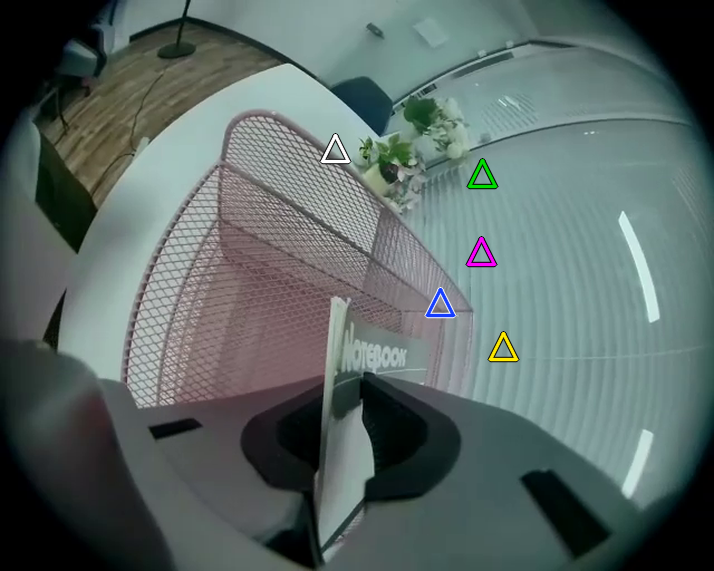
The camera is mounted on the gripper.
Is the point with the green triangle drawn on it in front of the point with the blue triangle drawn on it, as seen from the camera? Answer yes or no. No
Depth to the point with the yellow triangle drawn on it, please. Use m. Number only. 0.206
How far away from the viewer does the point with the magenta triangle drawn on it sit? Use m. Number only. 0.286
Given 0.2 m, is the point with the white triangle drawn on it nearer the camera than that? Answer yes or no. No
